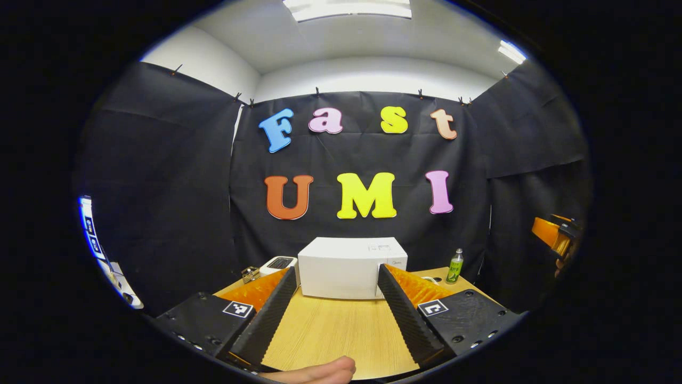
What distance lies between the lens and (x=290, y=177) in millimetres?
996

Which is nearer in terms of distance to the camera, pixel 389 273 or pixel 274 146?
pixel 389 273

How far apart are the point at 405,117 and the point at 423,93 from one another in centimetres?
40.5

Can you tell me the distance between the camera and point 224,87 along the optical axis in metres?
0.872

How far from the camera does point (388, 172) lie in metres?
0.961

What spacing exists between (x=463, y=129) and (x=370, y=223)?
98.3 centimetres

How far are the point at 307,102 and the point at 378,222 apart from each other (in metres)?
1.031

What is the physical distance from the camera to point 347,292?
0.539 meters

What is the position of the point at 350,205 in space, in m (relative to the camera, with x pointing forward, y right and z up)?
(0.964, 0.066, -0.069)

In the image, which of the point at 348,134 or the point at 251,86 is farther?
the point at 251,86

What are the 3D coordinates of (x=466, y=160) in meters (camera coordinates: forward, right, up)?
(0.862, 0.831, 0.251)

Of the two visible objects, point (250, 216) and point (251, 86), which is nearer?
point (250, 216)

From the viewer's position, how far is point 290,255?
3.106ft

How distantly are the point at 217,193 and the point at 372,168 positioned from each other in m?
0.962

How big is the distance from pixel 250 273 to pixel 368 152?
95.4 centimetres

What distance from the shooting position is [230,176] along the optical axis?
96.3 cm

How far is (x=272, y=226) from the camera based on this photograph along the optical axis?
0.964 meters

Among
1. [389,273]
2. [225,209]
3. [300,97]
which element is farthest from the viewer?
[300,97]

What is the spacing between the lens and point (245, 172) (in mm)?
976

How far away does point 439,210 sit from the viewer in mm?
865

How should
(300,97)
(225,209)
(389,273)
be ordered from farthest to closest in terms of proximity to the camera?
(300,97)
(225,209)
(389,273)

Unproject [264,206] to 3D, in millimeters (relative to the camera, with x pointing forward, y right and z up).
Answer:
(976, -460, -82)

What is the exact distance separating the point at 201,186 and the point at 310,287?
84.8 centimetres
